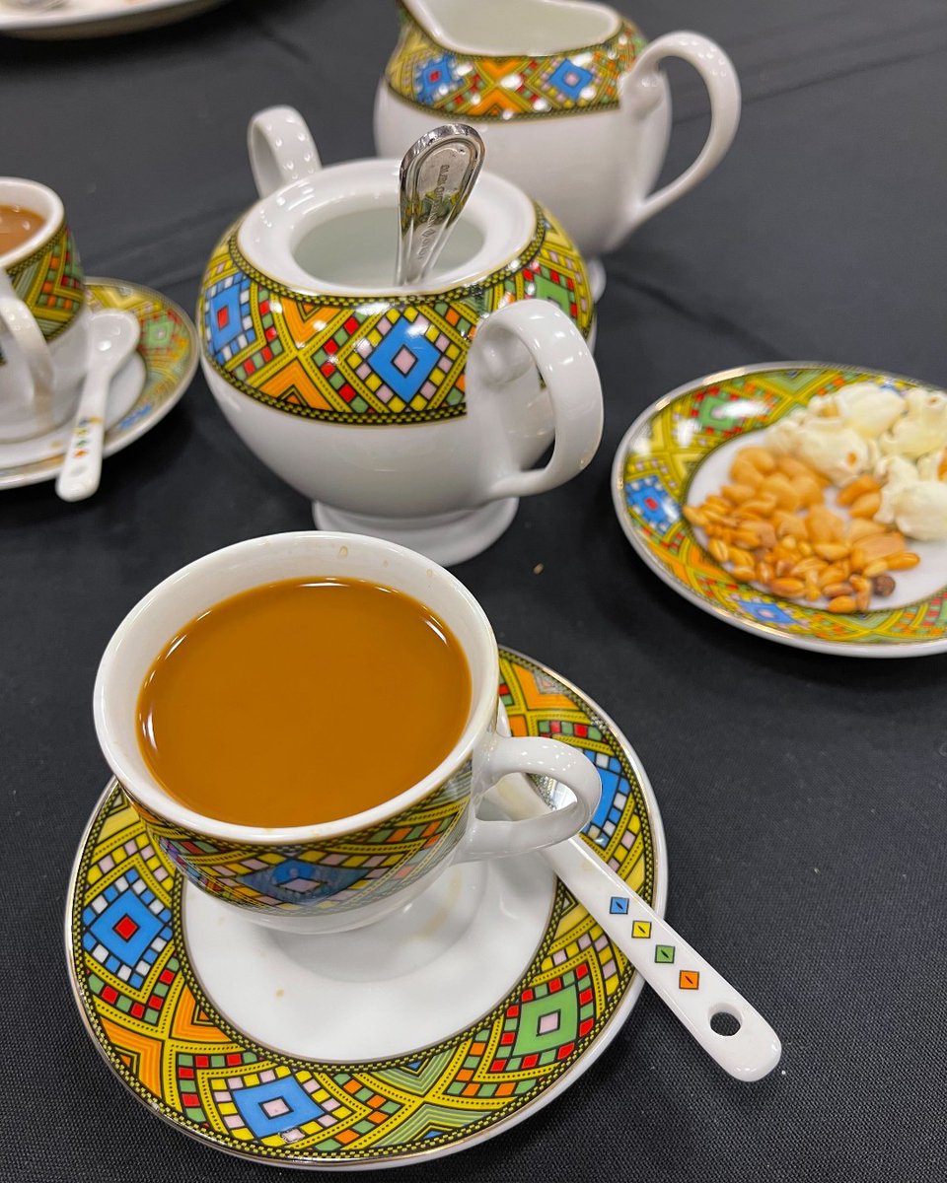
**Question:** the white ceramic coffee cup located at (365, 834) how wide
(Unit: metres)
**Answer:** About 0.073 metres.

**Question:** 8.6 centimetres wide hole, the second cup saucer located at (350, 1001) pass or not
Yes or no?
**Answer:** No.

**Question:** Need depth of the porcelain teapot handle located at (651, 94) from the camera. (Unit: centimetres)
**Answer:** About 43.8 centimetres.

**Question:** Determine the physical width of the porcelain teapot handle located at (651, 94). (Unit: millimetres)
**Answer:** About 36 millimetres.

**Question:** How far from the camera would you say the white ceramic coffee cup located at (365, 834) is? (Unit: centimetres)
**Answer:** About 24.7 centimetres.

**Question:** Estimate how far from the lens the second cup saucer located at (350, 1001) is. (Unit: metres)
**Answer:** About 0.283 metres.

